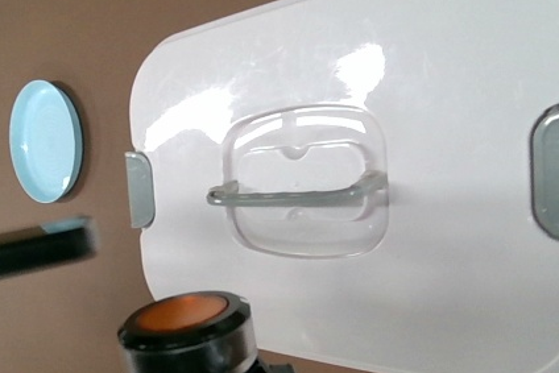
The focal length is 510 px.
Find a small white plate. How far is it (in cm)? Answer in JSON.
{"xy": [45, 132], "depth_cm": 78.0}
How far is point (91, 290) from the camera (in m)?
0.759
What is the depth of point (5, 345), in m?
0.955
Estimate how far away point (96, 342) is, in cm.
76.4
